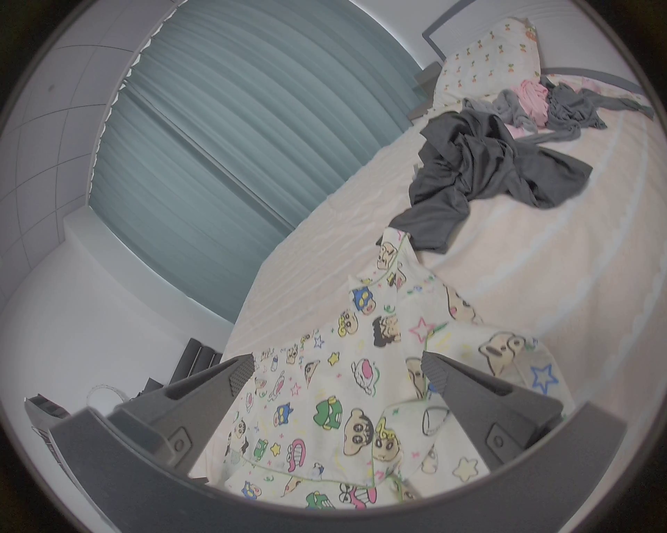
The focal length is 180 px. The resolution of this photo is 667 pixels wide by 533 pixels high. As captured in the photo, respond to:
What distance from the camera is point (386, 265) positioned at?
0.975ft

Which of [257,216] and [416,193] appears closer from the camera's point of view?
[416,193]

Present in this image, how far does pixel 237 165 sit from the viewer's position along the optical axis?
1.164 metres

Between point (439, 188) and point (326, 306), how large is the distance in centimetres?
31.5

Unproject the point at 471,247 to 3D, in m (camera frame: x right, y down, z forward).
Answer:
(0.181, -0.026, 0.199)

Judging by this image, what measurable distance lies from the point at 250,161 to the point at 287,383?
1.440 meters

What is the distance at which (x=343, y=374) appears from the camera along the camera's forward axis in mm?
225

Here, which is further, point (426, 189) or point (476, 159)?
point (426, 189)

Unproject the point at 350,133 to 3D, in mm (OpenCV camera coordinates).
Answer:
(124, -955, 1100)

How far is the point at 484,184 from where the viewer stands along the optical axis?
211mm

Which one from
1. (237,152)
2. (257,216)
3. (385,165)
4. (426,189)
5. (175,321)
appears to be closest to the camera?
(426,189)

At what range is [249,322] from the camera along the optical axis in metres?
0.709

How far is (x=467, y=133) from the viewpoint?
201 mm

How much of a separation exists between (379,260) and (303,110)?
1.303 metres

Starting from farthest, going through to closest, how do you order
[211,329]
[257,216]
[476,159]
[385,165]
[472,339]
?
1. [211,329]
2. [257,216]
3. [385,165]
4. [476,159]
5. [472,339]

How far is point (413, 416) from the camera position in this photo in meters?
0.112

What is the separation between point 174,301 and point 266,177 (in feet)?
6.602

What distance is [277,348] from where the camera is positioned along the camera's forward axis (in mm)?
386

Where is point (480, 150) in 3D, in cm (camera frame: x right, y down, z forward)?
(21.2, -16.7, 18.2)

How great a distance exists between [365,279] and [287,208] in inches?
49.05

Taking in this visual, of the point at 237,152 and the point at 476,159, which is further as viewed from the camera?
the point at 237,152

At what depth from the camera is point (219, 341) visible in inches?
79.67

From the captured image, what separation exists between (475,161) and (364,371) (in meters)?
0.336
